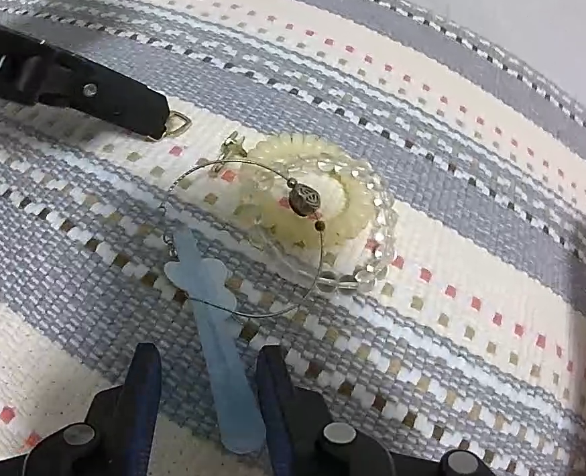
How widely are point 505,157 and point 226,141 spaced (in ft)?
0.518

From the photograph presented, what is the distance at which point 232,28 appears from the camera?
222 mm

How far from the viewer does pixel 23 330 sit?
0.114m

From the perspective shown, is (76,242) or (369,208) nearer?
(76,242)

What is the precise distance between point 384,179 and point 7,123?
0.181 meters

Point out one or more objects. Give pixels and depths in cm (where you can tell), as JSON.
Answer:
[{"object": "metal bead", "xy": [304, 200], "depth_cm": 15.4}, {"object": "pale blue pendant", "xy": [221, 342], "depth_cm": 12.9}, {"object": "earring", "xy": [178, 120]}, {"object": "clear bead bracelet", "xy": [371, 267]}]

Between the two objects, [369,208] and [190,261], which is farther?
[369,208]

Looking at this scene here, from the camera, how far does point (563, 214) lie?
0.661ft

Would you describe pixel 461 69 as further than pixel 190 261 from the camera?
Yes

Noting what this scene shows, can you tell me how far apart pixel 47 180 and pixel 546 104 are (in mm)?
311

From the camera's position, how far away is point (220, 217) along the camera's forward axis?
6.06 inches

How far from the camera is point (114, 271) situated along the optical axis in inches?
5.26

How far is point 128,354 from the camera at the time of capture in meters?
0.120

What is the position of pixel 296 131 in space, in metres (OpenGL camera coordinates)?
(0.002, 0.049, -0.188)

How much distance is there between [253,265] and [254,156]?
0.046 meters

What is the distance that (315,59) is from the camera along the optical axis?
220 millimetres

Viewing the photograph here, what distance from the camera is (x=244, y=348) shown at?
13.0 cm

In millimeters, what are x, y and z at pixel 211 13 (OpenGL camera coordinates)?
(-45, 140, -227)
